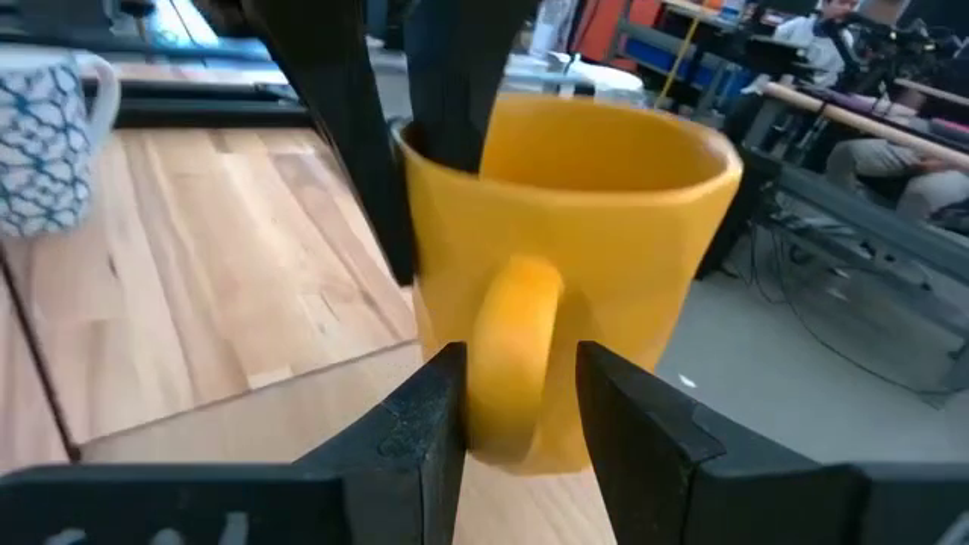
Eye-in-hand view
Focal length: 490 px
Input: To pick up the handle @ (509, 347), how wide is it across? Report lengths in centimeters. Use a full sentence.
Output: In reality, the handle @ (509, 347) is 1.5 cm wide.
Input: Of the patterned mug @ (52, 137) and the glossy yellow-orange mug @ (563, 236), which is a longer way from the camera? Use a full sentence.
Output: Checking the patterned mug @ (52, 137) against the glossy yellow-orange mug @ (563, 236), the farther from the camera turns out to be the patterned mug.
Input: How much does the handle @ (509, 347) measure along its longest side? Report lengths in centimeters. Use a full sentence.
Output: The actual length of the handle @ (509, 347) is close to 4.2 cm.
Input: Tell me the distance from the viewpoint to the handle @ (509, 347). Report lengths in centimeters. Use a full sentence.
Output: The handle @ (509, 347) has a depth from the camera of 9.1 cm.
